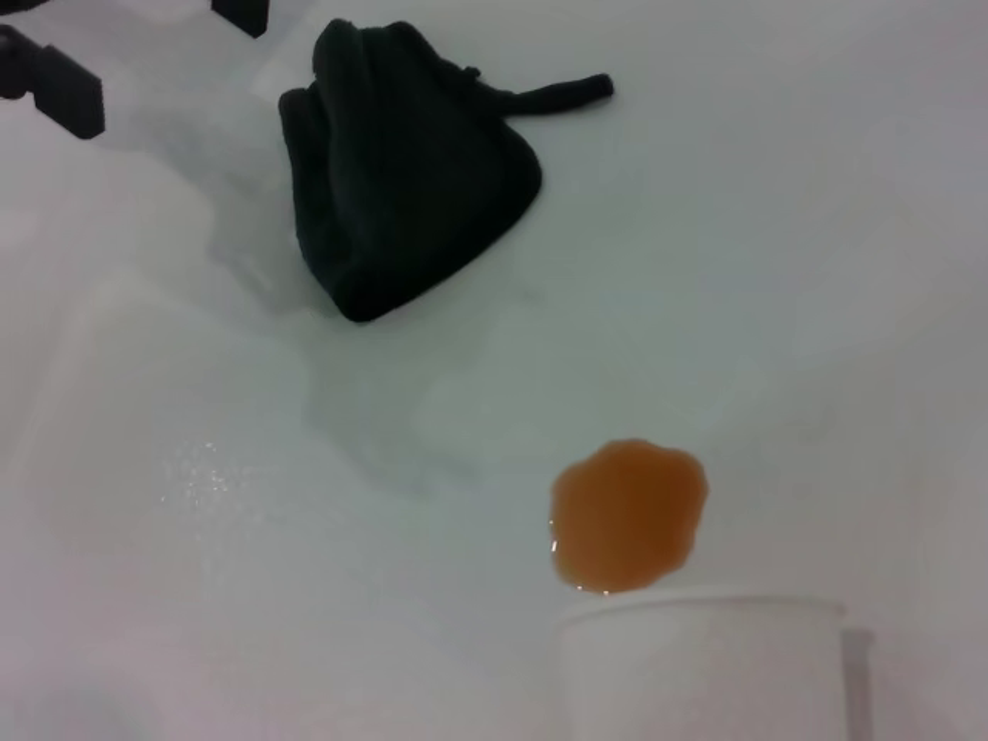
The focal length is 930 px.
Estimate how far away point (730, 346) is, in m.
0.311
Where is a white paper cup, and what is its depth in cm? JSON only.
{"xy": [659, 652], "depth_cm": 22.3}
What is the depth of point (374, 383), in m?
0.328
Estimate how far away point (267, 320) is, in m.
0.352
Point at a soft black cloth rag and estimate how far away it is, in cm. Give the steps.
Location: (412, 173)
Endpoints: (316, 75), (513, 224)
Size in pixels = sqrt((513 - 316)^2 + (224 - 75)^2) = 247 px
True size: about 9.9 cm
Distance from the camera = focal length * true size / size in pixels = 930 * 9.9 / 247 = 37.3 cm
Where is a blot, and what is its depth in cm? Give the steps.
Location: (629, 502)
Endpoints: (628, 440), (628, 590)
Size in pixels = 590 - 440 = 150 px
True size: about 4.8 cm
Distance from the camera = focal length * true size / size in pixels = 930 * 4.8 / 150 = 29.8 cm
